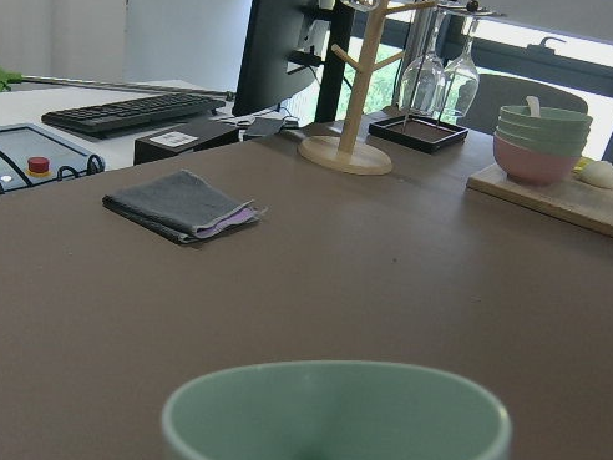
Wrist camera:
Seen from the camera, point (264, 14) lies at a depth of 86.8 centimeters.
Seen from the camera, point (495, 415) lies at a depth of 18.8 centimeters.
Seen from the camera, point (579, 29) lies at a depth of 209.6 centimeters.
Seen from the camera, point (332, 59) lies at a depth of 110.2 centimeters.
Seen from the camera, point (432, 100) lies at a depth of 110.1 centimeters.
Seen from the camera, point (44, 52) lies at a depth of 238.5 centimeters.
